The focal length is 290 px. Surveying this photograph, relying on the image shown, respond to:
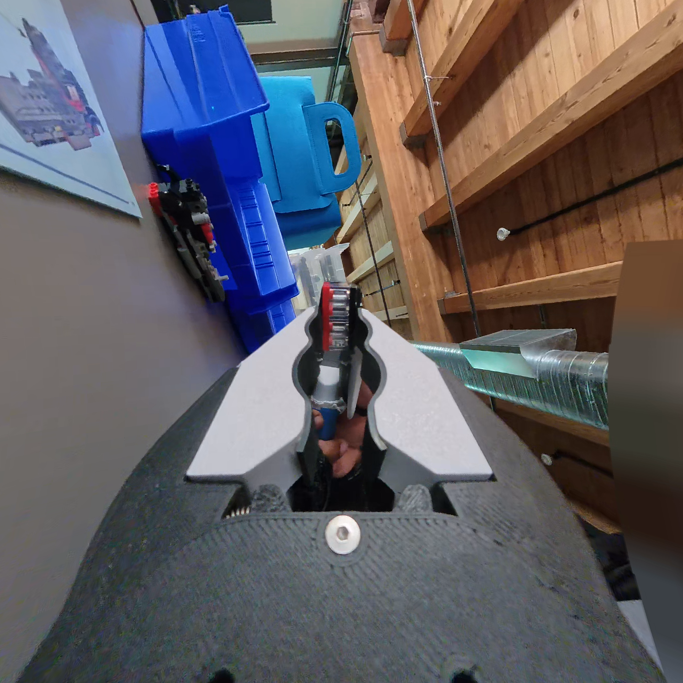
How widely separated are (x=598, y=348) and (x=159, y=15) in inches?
192.81

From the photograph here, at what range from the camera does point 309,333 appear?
0.11m

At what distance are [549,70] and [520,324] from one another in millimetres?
2219

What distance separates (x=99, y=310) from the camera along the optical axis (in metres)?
0.11

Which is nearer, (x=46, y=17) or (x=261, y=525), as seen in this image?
(x=261, y=525)

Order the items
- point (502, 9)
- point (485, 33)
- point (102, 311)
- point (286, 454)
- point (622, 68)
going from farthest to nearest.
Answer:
point (485, 33), point (502, 9), point (622, 68), point (102, 311), point (286, 454)

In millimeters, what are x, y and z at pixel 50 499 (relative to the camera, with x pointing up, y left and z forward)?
(-40, 73, 72)

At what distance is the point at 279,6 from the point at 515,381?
5119 millimetres

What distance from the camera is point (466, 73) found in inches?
119.35

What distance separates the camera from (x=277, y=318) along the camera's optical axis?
0.64 metres

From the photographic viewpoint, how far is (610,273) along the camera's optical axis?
2001mm

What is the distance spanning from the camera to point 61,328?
0.298 ft

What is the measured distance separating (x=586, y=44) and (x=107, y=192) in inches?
133.33

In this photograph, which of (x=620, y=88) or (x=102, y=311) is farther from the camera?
(x=620, y=88)

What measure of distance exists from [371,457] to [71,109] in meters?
0.19

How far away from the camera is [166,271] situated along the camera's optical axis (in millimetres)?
201

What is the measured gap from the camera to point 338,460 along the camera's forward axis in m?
0.25

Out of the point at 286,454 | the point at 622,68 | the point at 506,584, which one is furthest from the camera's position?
the point at 622,68

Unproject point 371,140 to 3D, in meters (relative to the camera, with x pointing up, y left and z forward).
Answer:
(2.903, -0.439, 4.135)

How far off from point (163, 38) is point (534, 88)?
3.40 meters

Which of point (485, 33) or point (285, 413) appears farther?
point (485, 33)

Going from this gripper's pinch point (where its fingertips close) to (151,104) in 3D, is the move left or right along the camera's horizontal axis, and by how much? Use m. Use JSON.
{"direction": "left", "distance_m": 0.164}

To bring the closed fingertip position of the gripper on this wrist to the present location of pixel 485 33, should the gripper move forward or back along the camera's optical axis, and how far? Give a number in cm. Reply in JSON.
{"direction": "forward", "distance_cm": 245.1}

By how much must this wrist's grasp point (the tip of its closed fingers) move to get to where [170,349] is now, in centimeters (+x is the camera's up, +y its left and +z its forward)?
(-2.1, 10.3, 1.9)

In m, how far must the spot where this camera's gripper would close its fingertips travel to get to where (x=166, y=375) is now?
0.10

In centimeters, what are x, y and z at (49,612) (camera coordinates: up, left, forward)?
(-6.2, 6.6, 6.5)

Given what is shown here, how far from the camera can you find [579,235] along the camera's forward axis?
241.8 centimetres
